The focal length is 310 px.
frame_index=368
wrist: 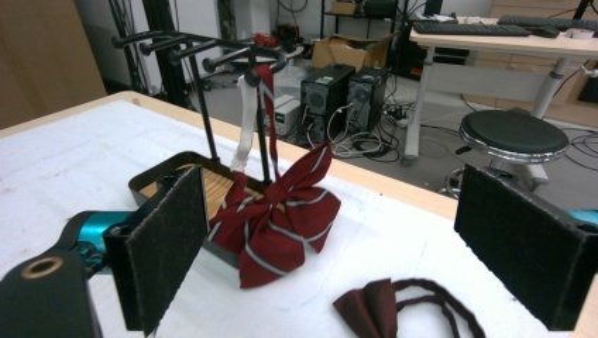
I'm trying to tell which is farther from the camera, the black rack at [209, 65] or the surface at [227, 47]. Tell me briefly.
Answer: The surface at [227, 47], by depth.
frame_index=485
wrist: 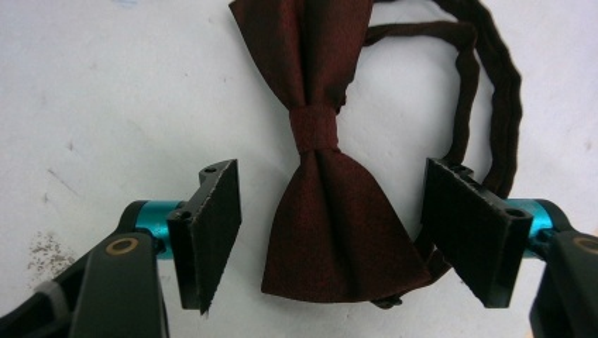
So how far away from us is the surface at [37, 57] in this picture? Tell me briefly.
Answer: That's 0.12 m.
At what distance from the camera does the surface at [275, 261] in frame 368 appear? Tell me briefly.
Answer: The camera is 0.27 m from the surface at [275, 261] in frame 368.
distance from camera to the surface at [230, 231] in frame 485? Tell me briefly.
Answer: 0.09 m.
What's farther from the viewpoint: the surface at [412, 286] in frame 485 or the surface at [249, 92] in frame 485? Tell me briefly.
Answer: My answer is the surface at [249, 92] in frame 485.
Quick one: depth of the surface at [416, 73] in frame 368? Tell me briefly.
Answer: The surface at [416, 73] in frame 368 sits about 2.59 m away.
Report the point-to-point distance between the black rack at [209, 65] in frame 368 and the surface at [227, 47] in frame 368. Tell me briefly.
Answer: About 0.05 m.
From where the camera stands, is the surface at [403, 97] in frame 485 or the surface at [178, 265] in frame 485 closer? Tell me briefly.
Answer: That's the surface at [178, 265] in frame 485.
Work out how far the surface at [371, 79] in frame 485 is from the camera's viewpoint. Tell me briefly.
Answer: Roughly 0.13 m from the viewpoint.
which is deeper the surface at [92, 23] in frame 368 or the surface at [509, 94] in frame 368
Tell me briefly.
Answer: The surface at [92, 23] in frame 368 lies farther out.
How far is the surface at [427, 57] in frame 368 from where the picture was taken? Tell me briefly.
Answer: It's 1.55 m away.
